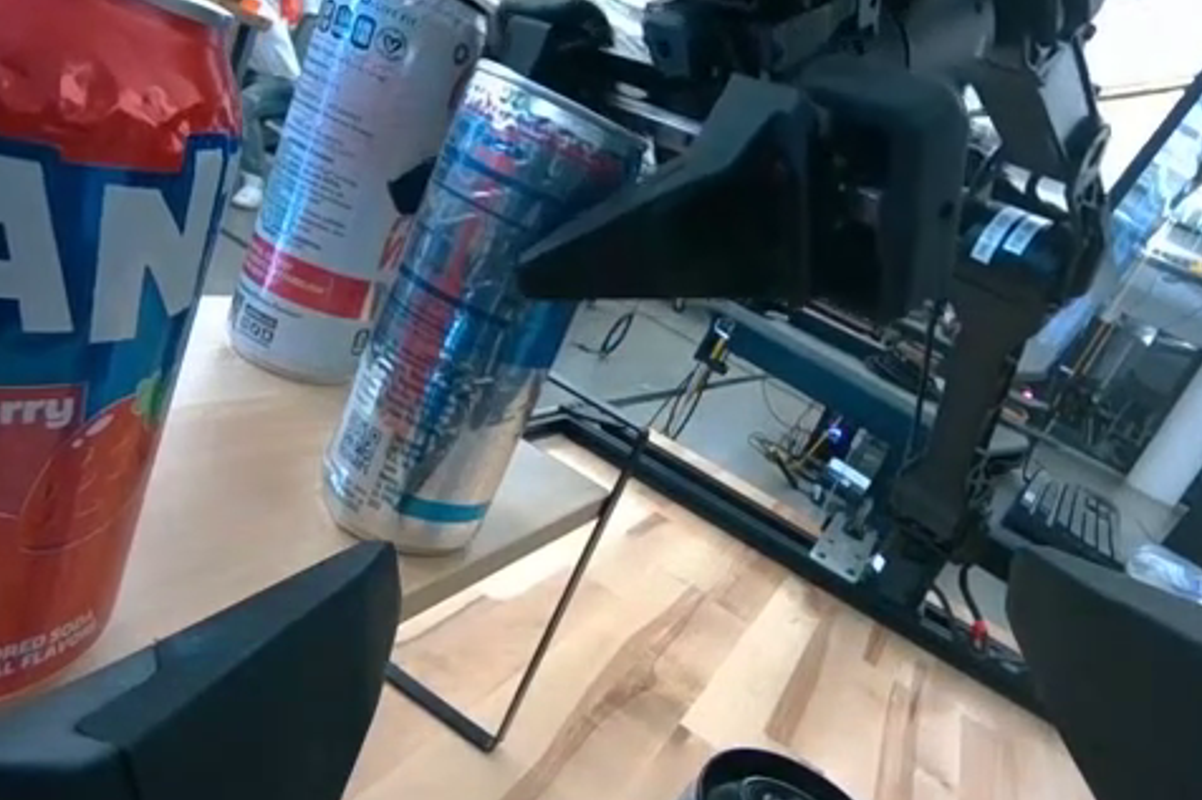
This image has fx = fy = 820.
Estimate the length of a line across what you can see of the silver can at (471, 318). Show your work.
Physical span ≈ 4.5 cm
Edge pixels: (395, 285), (554, 356)
Span in pixels = sqrt((554 - 395)^2 + (356 - 285)^2) = 174 px
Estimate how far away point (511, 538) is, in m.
0.284
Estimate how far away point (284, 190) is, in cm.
30.0
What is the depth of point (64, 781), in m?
0.052
